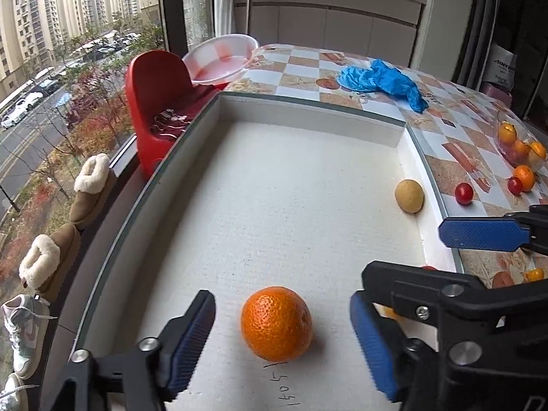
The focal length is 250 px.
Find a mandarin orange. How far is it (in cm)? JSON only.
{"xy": [276, 324], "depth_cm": 10.1}
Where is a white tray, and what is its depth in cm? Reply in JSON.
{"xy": [313, 110], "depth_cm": 24.3}
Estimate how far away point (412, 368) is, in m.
0.061
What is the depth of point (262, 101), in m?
0.242
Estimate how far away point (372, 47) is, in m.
1.213
